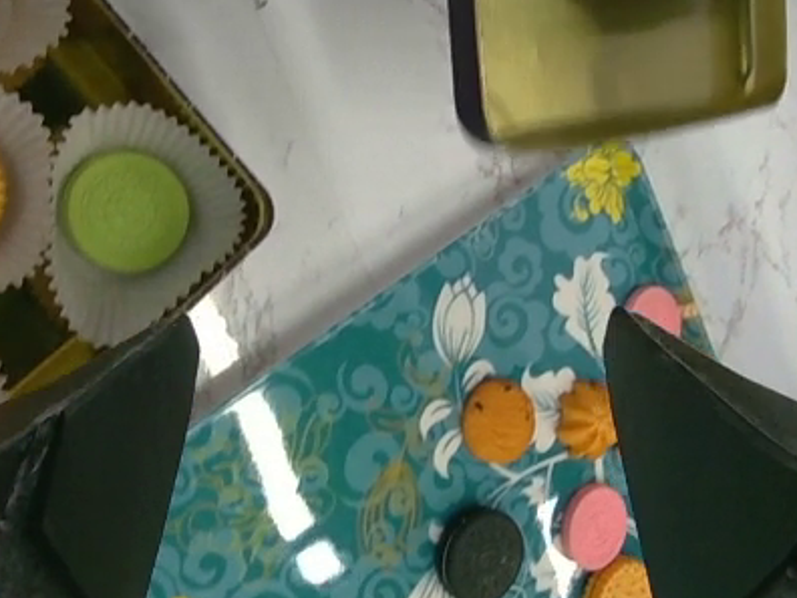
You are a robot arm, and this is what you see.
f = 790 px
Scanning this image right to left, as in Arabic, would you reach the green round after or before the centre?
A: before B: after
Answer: B
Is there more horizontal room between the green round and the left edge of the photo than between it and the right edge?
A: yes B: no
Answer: B
